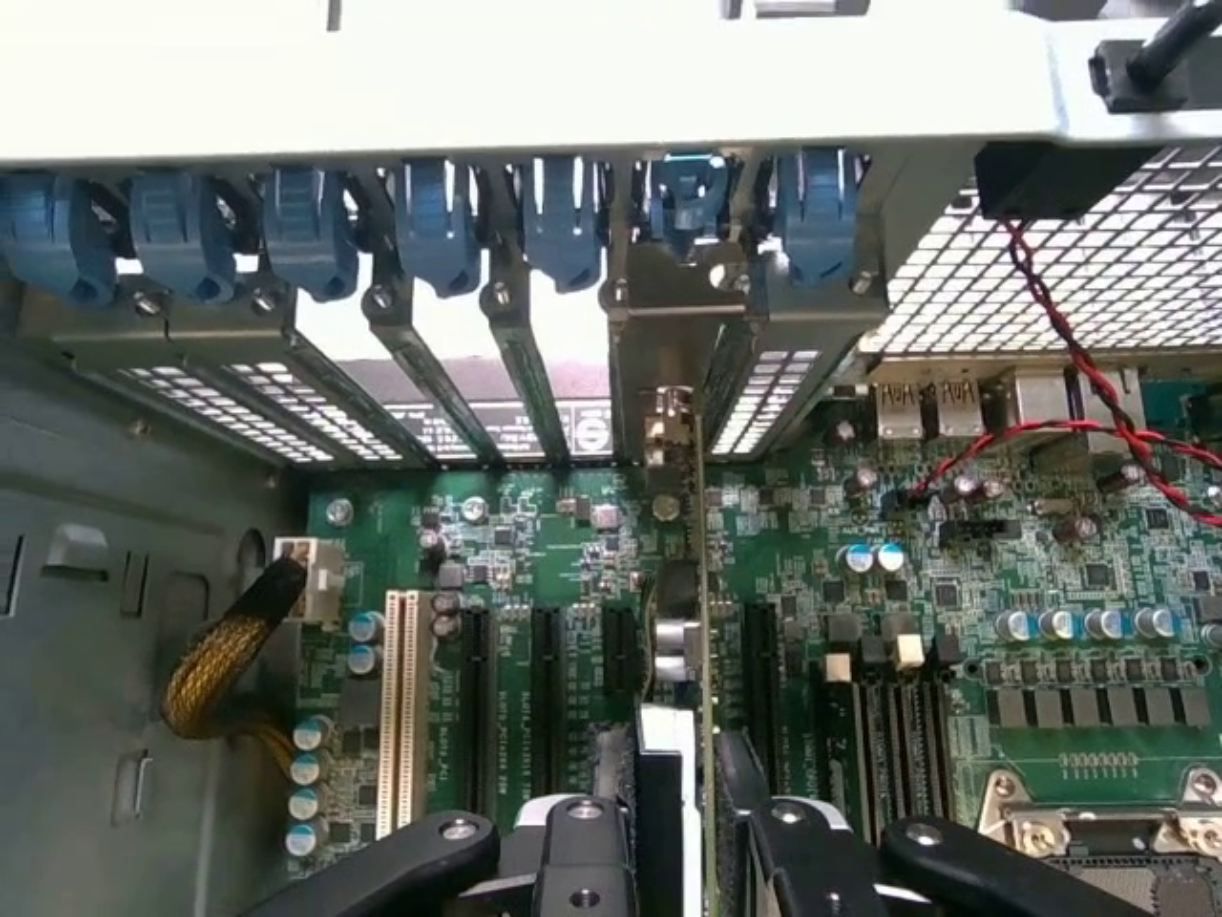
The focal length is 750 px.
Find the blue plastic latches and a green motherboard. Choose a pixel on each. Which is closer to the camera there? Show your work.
Blue plastic latches: at (430, 220), depth: about 11.5 cm
Green motherboard: at (1070, 556), depth: about 22.5 cm
Compare the depths: 11.5 < 22.5
Closer: blue plastic latches
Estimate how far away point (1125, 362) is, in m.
0.207
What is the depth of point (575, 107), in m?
0.089
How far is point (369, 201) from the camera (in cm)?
12.2
